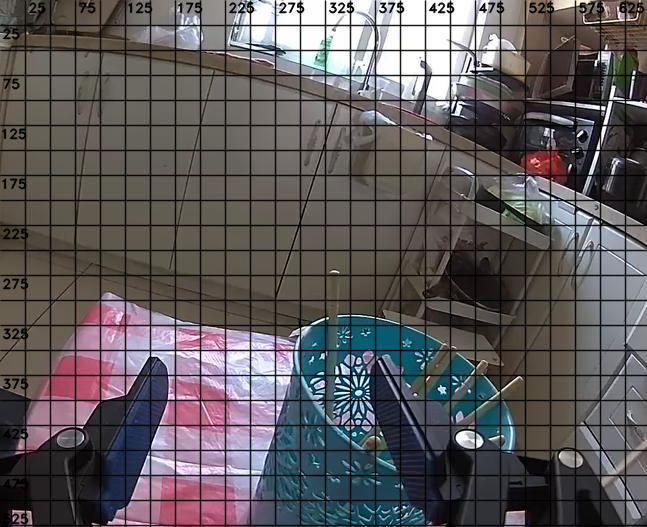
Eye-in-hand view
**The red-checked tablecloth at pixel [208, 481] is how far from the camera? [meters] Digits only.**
0.247

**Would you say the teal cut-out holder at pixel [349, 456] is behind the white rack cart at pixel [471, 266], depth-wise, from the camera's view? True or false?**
False.

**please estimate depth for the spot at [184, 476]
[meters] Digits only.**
0.241

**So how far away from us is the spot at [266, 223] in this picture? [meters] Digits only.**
1.161

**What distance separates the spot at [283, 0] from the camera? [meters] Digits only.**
1.378

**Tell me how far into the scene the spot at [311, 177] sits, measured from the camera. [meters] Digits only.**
1.115

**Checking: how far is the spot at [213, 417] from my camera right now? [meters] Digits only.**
0.309

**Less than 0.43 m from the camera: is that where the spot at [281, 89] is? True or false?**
False.

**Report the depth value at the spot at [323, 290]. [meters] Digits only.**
1.278

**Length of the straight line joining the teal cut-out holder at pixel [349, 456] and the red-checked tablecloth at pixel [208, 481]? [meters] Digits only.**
0.170

